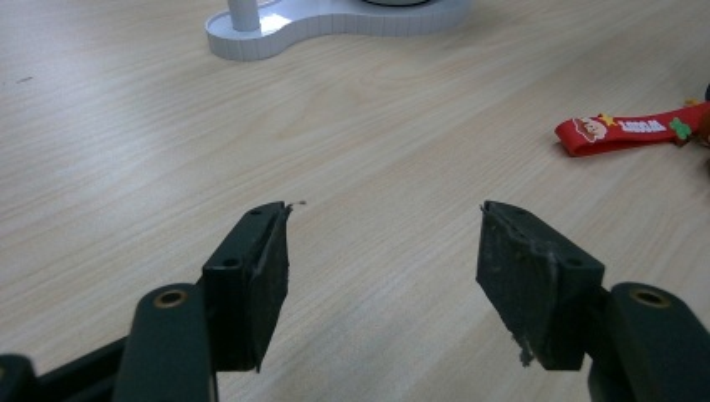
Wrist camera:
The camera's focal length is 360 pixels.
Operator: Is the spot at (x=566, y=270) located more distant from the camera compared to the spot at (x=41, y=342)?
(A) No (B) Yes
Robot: A
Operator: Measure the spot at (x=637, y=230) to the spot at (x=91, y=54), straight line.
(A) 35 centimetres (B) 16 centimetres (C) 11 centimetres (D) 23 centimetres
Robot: A
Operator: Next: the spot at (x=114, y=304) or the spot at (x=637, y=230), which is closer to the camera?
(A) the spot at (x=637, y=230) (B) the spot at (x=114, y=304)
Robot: B
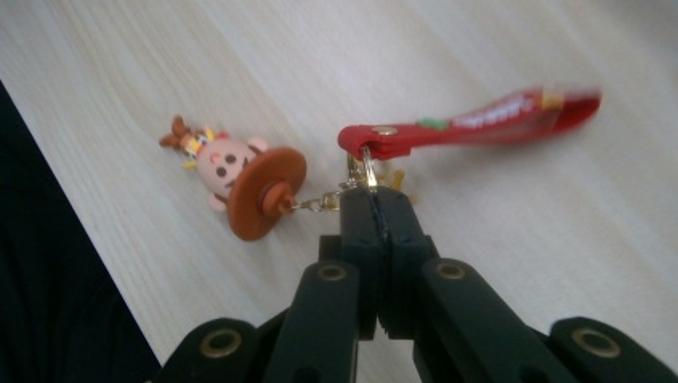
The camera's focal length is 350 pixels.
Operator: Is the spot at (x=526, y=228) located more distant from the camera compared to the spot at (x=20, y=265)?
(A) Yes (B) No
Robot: B
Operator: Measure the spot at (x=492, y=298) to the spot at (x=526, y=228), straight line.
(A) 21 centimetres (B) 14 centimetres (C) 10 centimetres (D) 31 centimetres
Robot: C
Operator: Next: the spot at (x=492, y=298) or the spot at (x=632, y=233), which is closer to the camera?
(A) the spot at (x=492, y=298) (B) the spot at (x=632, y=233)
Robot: A
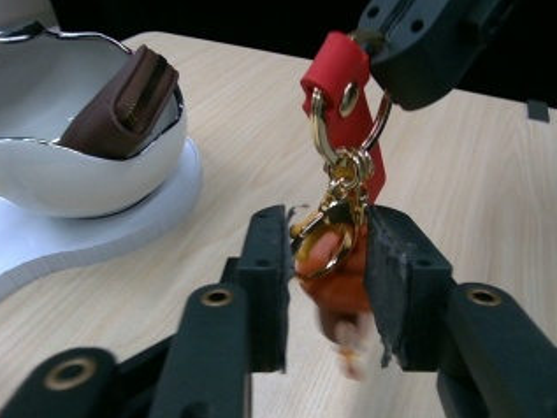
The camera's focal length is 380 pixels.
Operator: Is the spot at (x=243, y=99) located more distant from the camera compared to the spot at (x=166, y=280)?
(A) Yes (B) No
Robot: A
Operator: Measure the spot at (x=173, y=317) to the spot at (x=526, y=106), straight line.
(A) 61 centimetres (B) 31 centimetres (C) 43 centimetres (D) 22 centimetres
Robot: C
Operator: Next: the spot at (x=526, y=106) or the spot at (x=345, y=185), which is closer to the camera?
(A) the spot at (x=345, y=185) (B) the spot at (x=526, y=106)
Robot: A
